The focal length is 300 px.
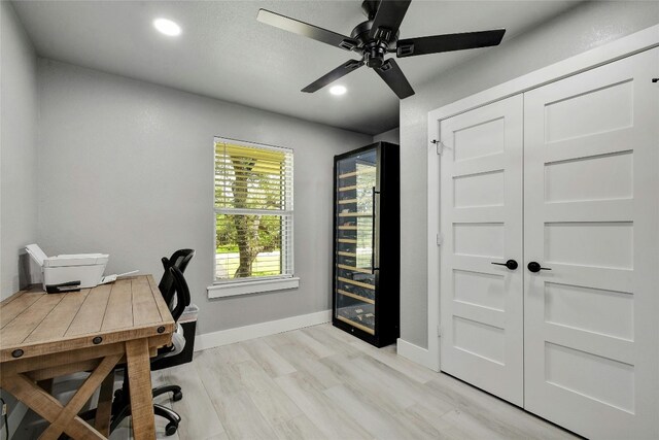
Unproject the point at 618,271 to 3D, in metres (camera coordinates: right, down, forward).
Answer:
(1.56, 0.28, 1.62)

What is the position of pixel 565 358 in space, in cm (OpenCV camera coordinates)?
(143, 83, 182)

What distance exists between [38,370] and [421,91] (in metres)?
3.09

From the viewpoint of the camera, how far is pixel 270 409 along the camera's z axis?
2021mm

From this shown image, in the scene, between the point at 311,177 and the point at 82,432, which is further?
the point at 311,177

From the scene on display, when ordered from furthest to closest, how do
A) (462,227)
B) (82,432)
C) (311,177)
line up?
(311,177) > (462,227) > (82,432)

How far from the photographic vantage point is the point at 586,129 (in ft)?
5.75

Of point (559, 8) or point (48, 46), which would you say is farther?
point (48, 46)

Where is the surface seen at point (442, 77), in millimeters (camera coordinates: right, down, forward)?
(955, -1203, 2551)

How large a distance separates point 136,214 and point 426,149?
2.64 metres

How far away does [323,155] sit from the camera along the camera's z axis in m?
3.82

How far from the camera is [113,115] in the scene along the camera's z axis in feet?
8.52

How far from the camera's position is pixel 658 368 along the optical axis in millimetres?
1500

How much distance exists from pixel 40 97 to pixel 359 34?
2.50 m

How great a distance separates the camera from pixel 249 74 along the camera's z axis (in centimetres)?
258

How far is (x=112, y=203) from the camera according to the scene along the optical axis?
2.59 metres

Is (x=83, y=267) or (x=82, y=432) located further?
(x=83, y=267)

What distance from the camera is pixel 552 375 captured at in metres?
1.87

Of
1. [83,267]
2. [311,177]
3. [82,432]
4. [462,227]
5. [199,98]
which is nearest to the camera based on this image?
[82,432]

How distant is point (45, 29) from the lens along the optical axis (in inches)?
78.7

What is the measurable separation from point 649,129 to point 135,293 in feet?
9.93

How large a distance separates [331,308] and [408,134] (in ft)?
7.54

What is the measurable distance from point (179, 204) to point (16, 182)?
115 cm
